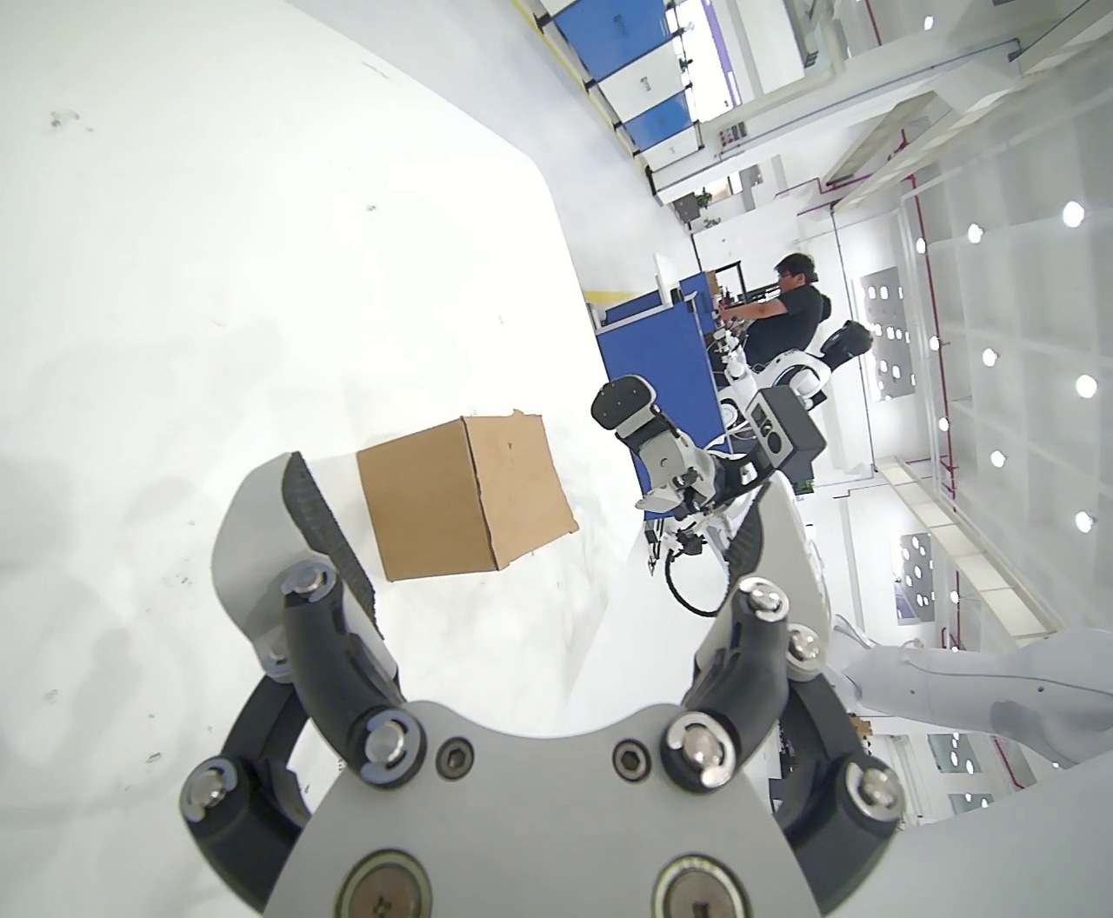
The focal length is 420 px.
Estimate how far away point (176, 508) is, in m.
0.162
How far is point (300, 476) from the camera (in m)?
0.092
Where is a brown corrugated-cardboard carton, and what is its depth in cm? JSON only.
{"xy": [465, 495], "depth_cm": 21.3}
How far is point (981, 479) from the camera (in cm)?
491.9
